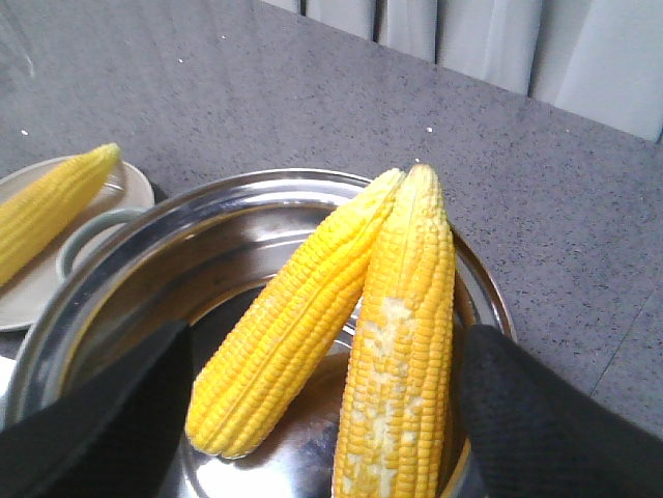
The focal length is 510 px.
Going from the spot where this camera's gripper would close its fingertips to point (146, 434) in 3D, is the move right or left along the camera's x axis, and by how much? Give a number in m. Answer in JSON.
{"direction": "left", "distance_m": 0.033}

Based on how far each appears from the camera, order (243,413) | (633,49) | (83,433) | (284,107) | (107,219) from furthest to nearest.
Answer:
(284,107)
(633,49)
(107,219)
(243,413)
(83,433)

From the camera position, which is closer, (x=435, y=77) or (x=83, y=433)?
(x=83, y=433)

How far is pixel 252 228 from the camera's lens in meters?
0.323

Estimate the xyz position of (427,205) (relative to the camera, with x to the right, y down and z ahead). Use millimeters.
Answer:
(47, -14, 251)

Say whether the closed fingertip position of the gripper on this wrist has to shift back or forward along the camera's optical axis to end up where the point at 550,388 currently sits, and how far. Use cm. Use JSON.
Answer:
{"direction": "back", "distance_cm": 3.1}

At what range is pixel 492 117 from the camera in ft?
1.782

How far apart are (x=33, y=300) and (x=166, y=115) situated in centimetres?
25.6

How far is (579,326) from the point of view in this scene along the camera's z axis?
0.384 m

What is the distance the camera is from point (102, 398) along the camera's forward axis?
82 mm

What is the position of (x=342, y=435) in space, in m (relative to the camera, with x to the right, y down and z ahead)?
(0.005, 0.098, 0.252)

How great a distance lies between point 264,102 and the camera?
0.598 metres

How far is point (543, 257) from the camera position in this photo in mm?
425

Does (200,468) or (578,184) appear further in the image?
(578,184)

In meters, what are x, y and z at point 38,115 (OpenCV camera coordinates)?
(-0.352, -0.143, 0.623)

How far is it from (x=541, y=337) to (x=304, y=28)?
513 millimetres

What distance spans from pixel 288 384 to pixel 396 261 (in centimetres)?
8.8

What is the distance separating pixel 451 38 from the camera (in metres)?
0.589

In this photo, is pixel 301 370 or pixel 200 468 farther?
pixel 200 468

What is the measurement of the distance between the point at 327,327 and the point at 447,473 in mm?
91

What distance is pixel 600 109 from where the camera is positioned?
0.510 m

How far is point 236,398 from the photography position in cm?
26.3

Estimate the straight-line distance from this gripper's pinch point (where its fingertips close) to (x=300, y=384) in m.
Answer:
0.164

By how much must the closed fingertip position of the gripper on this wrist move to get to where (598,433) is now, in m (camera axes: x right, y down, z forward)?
(0.039, -0.001, -0.045)

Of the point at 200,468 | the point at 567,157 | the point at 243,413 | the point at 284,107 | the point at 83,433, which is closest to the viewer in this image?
the point at 83,433

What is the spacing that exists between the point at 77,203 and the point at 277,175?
0.254 meters

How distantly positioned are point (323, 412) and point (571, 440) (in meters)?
0.251
